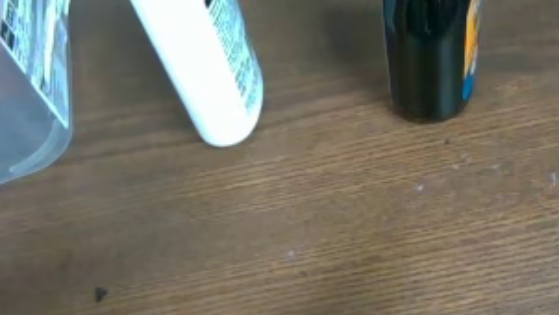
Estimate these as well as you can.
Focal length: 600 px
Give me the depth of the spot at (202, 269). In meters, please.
~0.230 meters
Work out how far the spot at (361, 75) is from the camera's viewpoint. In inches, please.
~10.6 inches
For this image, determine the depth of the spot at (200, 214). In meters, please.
~0.244 meters
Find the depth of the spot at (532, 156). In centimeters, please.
~22.6 centimeters
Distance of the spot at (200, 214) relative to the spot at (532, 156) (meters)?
~0.132 meters
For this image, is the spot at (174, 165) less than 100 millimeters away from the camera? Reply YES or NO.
NO
